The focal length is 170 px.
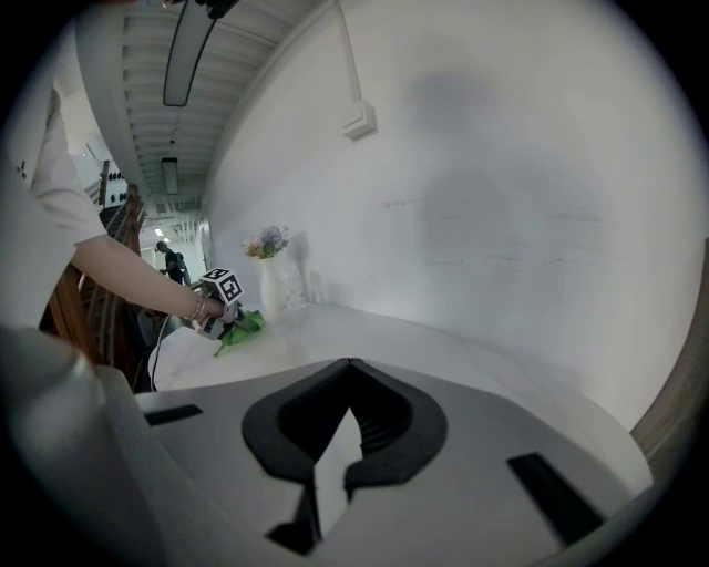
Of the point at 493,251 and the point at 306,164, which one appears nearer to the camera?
the point at 493,251

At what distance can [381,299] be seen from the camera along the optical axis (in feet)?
1.60

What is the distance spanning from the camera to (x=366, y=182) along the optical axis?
17.06 inches

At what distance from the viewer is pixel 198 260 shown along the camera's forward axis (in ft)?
9.91

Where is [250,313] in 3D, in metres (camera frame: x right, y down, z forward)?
(-0.314, 0.114, 0.473)

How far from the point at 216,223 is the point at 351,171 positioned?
88.60 inches

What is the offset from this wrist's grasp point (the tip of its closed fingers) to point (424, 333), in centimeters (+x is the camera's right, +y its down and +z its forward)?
(18.6, 8.2, 26.6)

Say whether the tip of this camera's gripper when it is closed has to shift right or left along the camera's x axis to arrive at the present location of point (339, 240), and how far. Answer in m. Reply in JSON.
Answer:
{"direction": "left", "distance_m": 0.030}

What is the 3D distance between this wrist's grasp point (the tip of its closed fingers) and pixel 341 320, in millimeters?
393

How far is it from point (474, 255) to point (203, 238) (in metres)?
4.06

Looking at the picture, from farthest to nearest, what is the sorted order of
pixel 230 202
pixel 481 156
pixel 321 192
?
pixel 230 202 → pixel 321 192 → pixel 481 156

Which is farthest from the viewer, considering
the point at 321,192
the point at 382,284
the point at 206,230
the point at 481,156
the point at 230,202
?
the point at 206,230

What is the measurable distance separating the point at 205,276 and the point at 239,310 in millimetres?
122

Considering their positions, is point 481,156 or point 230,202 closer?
point 481,156

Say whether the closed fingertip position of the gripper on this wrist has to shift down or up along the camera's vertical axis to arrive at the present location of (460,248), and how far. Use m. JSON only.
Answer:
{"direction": "up", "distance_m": 0.118}

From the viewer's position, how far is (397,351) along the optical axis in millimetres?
327

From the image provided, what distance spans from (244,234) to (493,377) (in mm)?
1476

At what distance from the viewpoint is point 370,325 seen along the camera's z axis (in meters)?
0.45

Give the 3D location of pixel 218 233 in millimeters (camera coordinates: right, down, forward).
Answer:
(-1671, -567, 1755)

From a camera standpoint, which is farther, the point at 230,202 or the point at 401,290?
the point at 230,202

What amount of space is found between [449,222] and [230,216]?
1.70 meters

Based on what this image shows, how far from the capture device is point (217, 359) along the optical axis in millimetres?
324

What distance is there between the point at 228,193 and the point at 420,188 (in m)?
1.71

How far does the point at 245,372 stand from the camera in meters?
0.29

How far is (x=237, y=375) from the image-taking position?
0.28 meters

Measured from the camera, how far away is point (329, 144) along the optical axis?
475mm

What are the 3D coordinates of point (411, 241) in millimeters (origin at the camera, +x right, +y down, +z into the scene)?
(151, -89, 396)
